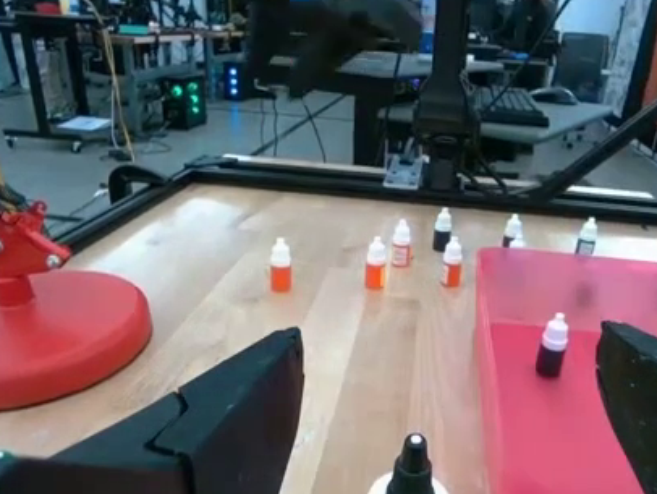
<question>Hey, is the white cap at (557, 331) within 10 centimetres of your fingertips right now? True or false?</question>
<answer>false</answer>
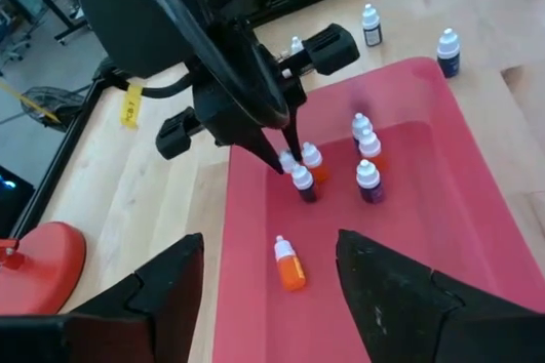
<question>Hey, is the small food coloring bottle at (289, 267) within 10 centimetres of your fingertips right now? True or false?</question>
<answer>false</answer>
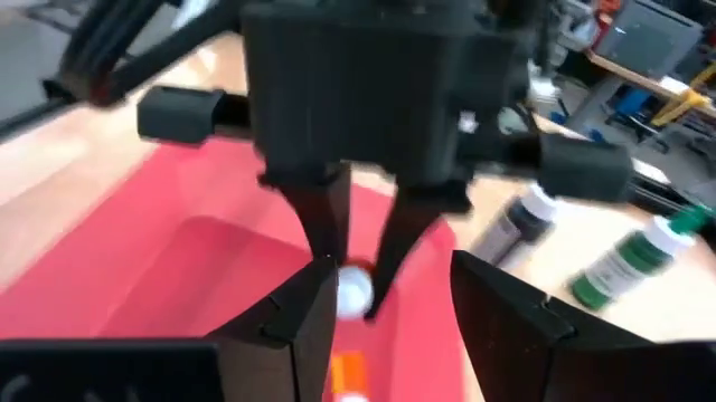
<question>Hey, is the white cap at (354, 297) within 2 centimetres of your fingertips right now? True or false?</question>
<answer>false</answer>
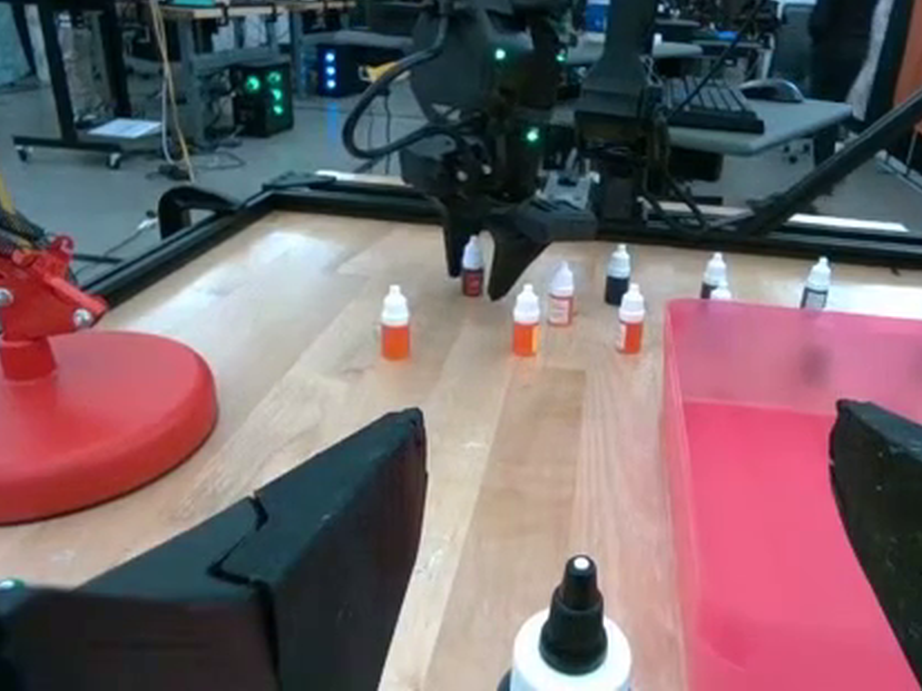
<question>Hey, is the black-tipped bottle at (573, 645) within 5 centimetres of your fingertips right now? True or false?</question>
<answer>false</answer>
